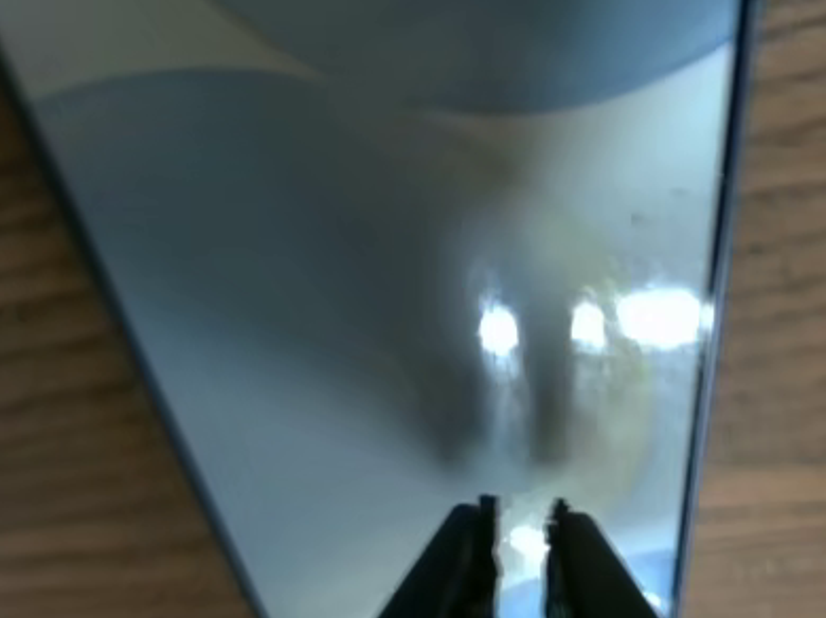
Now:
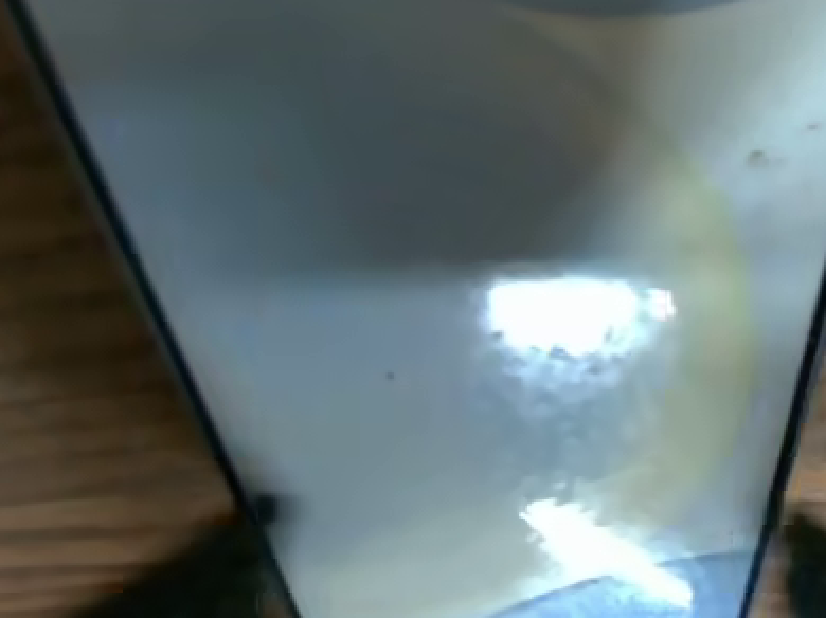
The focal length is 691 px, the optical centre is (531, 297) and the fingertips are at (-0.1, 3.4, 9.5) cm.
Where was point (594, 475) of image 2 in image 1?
[525, 488]
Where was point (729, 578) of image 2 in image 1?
[658, 579]
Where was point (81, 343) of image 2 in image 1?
[66, 382]
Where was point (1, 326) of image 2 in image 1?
[0, 373]
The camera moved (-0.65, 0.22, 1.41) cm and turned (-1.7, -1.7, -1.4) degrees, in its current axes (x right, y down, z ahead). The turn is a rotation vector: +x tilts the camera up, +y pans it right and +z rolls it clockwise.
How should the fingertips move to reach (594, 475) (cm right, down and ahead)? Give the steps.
In image 1: (525, 488)
Lens distortion: small
Corrected for the turn = (525, 488) rotated by (1.7, 1.7, 1.4) degrees = (541, 466)
Shift in x = 541 - 594 = -53 px
Pixels from centre = 541 - 531 = 10 px
Depth = (focal length * move right - pixels from centre * move ahead) / shift = (691 * (-0.65) - 10 * 1.41) / (-53) = (-449.15 - 14.1) / (-53) = -463.25 / (-53) = 8.7 cm
Right of the camera = (x - centre x) * depth / focal length = (594 - 531) * 8.7 / 691 = 0.8 cm
Down from the camera = (y - centre y) * depth / focal length = (475 - 297) * 8.7 / 691 = 2.2 cm
Offset = (right, down, depth) - fingertips = (0.8, 2.2, 8.7) - (-0.1, 3.4, 9.5) = (0.9, -1.2, -0.8) cm
If I closed now, would that point be between the fingertips? maybe
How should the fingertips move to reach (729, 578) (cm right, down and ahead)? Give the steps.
In image 1: (658, 579)
Lens distortion: small
Corrected for the turn = (658, 579) rotated by (1.7, 1.7, 1.4) degrees = (671, 560)
Shift in x = 671 - 729 = -58 px
Pixels from centre = 671 - 531 = 140 px
Depth = (focal length * move right - pixels from centre * move ahead) / shift = (691 * (-0.65) - 140 * 1.41) / (-58) = (-449.15 - 197.4) / (-58) = -646.55 / (-58) = 11.1 cm
Right of the camera = (x - centre x) * depth / focal length = (729 - 531) * 11.1 / 691 = 3.2 cm
Down from the camera = (y - centre y) * depth / focal length = (578 - 297) * 11.1 / 691 = 4.5 cm
Offset = (right, down, depth) - fingertips = (3.2, 4.5, 11.1) - (-0.1, 3.4, 9.5) = (3.3, 1.1, 1.6) cm
If I closed now, would that point be between the fingertips? maybe
